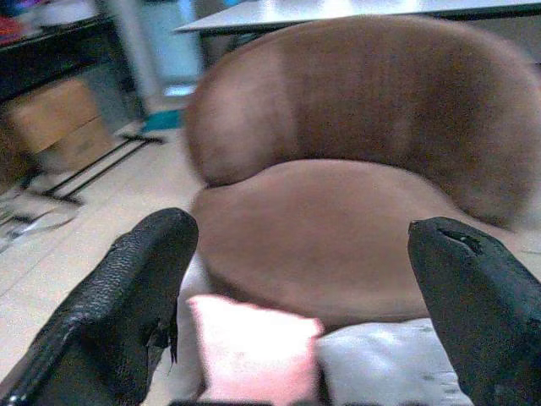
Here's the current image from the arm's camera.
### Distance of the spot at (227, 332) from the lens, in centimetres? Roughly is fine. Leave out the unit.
66

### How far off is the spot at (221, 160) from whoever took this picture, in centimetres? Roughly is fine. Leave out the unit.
92

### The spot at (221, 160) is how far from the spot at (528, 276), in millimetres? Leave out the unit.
882

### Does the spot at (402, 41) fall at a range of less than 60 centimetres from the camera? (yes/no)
no

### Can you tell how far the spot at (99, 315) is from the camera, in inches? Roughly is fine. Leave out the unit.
2

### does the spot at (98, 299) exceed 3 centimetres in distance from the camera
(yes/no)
yes

